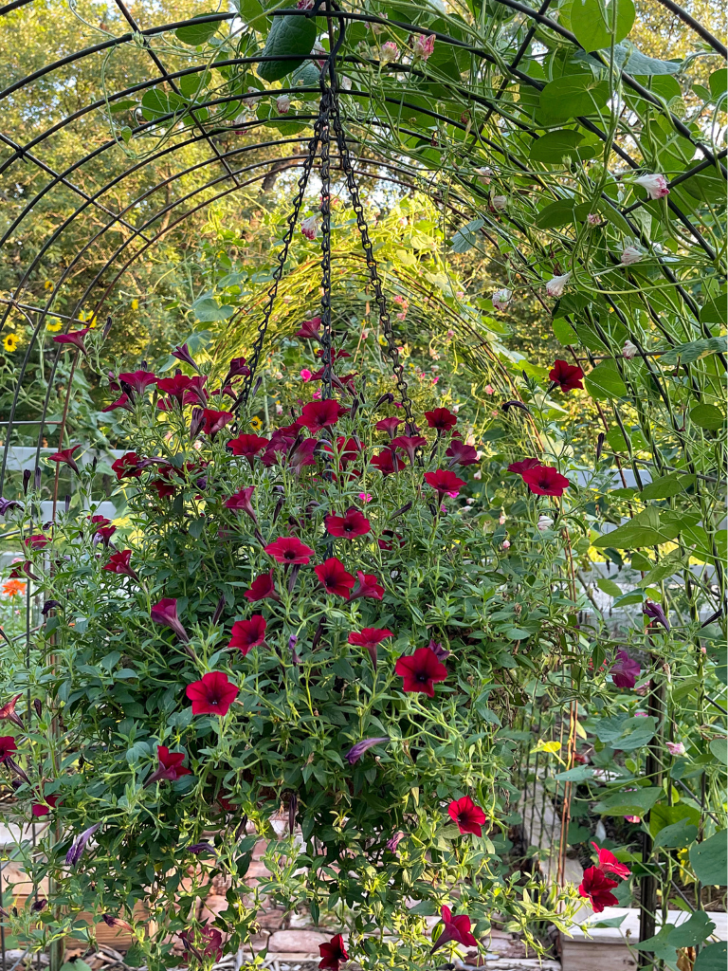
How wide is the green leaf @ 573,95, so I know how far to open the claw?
Around 0.08 m across.
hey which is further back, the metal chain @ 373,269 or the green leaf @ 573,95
The farther one is the metal chain.
